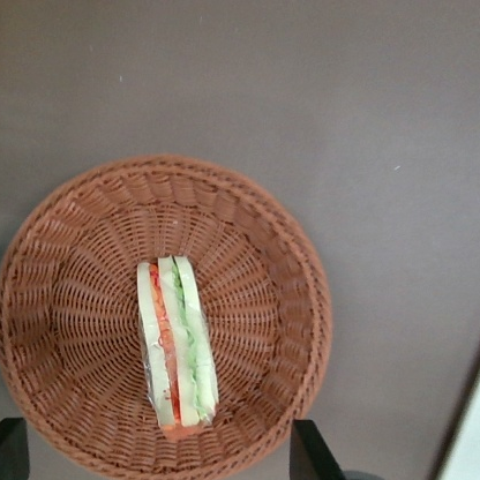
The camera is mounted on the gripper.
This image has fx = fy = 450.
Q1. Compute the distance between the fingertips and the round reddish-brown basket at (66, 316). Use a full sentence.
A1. Right now, the round reddish-brown basket is 0.292 m from the gripper tips.

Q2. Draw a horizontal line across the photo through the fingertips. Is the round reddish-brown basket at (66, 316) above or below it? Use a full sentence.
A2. The round reddish-brown basket at (66, 316) appears above the fingertips in the photo.

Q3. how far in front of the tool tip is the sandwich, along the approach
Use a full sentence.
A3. Looking down the gripper's axis, the fingertips are behind the sandwich by 0.172 m.

